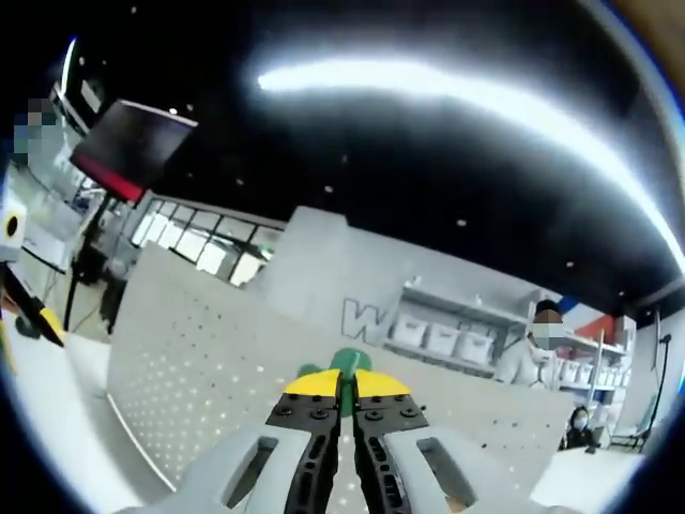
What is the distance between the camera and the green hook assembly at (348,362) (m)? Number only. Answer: 0.12
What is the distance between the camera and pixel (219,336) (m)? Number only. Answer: 0.22
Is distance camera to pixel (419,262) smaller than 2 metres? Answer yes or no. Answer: No
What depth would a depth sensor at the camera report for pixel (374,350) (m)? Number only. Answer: 0.19
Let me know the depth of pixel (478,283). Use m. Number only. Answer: 2.49
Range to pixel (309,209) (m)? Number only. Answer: 3.12
